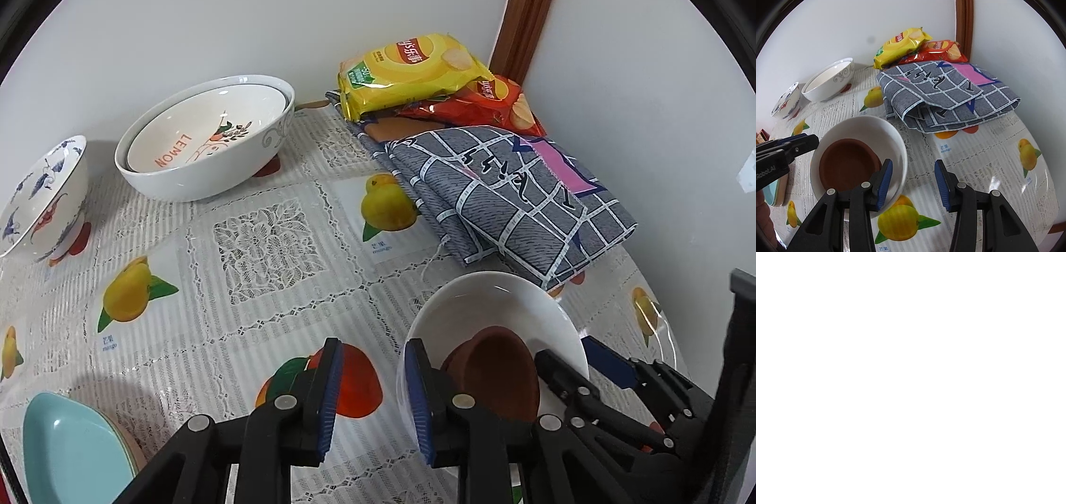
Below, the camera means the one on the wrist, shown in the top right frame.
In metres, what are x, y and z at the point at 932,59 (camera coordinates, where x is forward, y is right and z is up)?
(0.284, 0.052, 0.202)

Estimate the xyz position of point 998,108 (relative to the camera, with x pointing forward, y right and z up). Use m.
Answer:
(0.169, 0.149, 0.041)

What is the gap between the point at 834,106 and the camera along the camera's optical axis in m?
0.252

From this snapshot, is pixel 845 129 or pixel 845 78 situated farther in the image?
pixel 845 78

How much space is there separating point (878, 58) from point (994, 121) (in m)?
0.335

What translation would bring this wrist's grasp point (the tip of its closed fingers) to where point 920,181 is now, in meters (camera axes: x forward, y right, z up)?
(0.017, 0.007, -0.028)

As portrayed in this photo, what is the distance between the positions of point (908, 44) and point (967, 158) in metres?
0.301

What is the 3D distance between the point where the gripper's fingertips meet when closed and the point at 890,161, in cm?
3.1

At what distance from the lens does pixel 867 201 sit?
65 mm

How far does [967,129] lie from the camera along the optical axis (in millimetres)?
185

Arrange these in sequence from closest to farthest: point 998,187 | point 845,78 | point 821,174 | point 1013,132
point 821,174
point 998,187
point 1013,132
point 845,78

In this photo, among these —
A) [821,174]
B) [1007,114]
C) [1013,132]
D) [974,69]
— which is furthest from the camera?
[974,69]

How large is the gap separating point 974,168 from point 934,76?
0.186m

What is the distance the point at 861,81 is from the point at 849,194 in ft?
1.084

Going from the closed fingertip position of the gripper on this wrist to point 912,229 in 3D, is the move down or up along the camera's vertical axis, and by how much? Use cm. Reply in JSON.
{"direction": "down", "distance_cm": 8.0}

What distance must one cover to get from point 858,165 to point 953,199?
101 millimetres

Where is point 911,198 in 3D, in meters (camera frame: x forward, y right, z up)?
(0.134, -0.003, -0.084)

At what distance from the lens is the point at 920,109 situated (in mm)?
184

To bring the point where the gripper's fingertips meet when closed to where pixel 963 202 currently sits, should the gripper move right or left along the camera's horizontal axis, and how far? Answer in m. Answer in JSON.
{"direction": "right", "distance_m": 0.030}

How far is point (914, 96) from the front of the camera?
14.1 cm

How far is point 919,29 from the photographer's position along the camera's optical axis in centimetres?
24.2

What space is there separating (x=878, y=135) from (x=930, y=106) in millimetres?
97

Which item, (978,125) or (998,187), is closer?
(998,187)

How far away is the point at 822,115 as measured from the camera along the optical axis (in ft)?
0.781

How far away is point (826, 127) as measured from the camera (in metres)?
0.215

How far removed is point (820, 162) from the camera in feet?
0.335

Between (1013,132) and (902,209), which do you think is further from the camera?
(1013,132)
